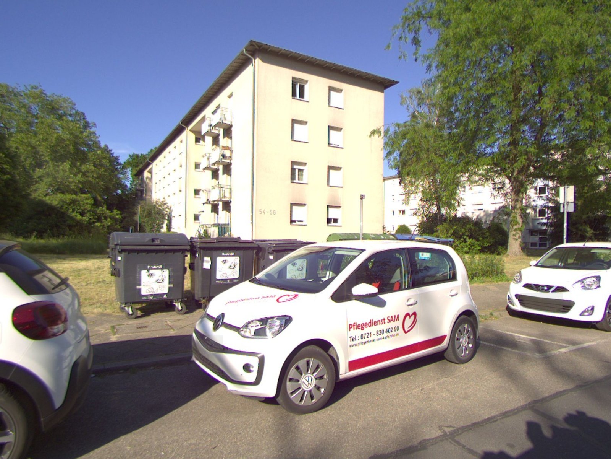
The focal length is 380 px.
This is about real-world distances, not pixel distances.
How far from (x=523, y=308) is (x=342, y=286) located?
5888 millimetres

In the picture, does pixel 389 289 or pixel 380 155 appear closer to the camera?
pixel 389 289

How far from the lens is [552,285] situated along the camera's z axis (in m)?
6.90

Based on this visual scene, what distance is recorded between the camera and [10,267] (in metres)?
2.45

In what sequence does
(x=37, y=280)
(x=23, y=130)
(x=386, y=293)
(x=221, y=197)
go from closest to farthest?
(x=37, y=280), (x=386, y=293), (x=221, y=197), (x=23, y=130)

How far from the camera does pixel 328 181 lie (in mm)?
27435

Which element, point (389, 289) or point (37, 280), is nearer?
point (37, 280)

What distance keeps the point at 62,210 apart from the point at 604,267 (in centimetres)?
3460

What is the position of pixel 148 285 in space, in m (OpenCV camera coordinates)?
(-2.72, 0.92, 6.46)

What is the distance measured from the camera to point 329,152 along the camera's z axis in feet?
89.5

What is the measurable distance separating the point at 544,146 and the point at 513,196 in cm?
345

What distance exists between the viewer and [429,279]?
173 inches

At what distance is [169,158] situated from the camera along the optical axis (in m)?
47.7

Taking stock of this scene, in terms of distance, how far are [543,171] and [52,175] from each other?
57.8 m

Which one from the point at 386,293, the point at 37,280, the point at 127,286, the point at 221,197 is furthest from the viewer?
the point at 221,197

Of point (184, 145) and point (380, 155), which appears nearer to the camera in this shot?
point (380, 155)

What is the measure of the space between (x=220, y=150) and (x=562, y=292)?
88.0 ft

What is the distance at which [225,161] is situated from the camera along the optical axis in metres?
28.8

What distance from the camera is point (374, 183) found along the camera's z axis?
29.4m

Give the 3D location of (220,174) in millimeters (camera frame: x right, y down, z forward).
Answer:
(-6869, -4226, 30088)

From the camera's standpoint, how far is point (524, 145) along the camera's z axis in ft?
56.8

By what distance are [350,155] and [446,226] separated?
8.63m

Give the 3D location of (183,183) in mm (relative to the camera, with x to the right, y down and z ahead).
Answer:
(-13335, -4862, 40872)
